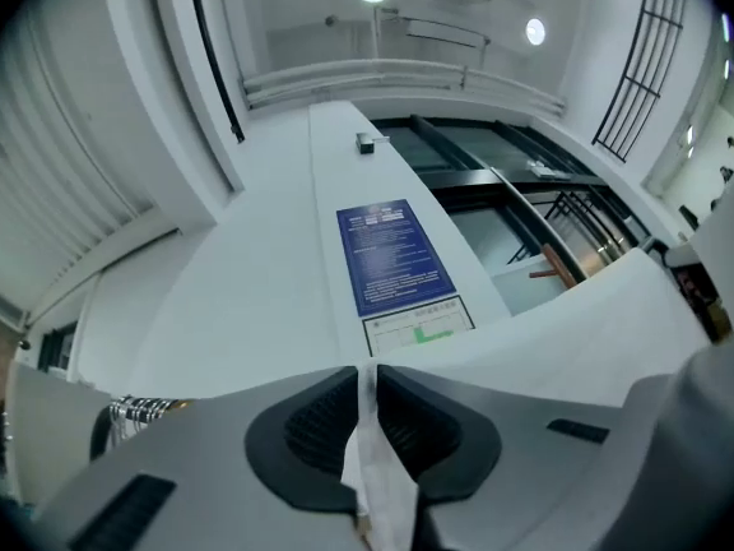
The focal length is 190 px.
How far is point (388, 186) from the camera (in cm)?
85.0
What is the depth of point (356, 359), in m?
0.46
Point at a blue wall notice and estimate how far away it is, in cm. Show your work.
Location: (393, 263)
Edges: (347, 264), (429, 244)
Size in the image = sqrt((429 - 347)^2 + (264 - 244)^2) = 84 px
Physical size ≈ 28.8 cm
Depth = focal length * physical size / size in the image = 190 * 28.8 / 84 = 65.1 cm
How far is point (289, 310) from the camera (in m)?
0.55
